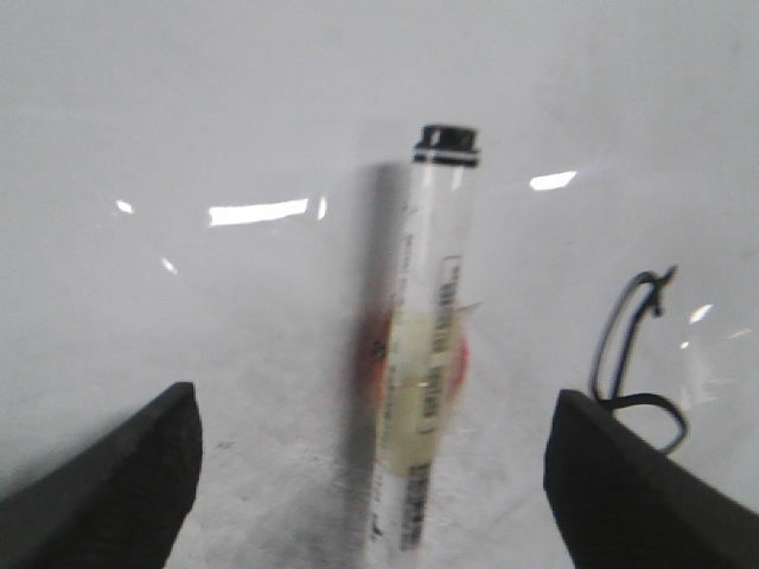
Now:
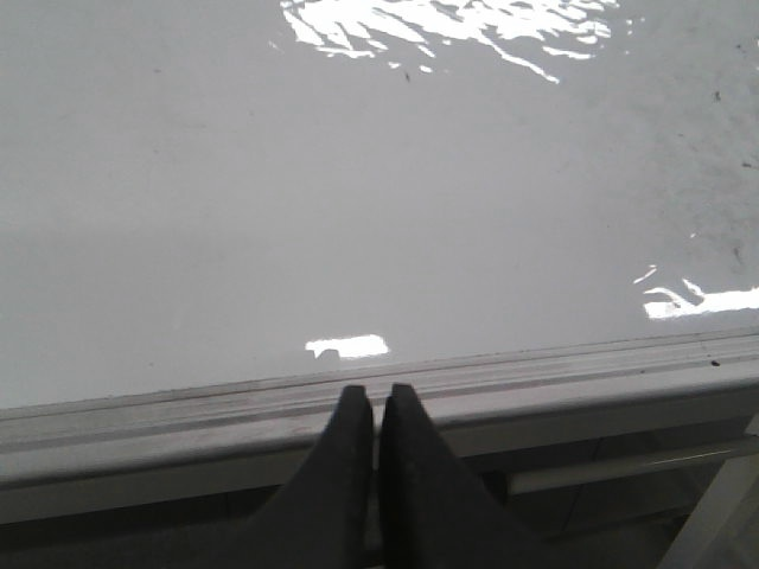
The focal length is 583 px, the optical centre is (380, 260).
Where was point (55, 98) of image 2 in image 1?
out of view
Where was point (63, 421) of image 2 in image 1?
out of view
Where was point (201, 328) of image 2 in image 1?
out of view
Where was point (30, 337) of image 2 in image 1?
out of view
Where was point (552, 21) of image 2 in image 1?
out of view
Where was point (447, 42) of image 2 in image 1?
out of view
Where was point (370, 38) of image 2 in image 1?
out of view
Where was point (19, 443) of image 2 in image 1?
out of view
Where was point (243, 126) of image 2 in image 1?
out of view
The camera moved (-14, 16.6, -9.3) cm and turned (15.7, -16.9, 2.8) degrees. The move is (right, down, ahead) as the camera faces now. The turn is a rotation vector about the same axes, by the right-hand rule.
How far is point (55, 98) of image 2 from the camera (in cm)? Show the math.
Match in image 1: out of view, so can't triangulate
Estimated depth ≈ 17.0 cm
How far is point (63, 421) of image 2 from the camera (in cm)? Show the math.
Match in image 1: out of view, so can't triangulate
Estimated depth ≈ 16.0 cm
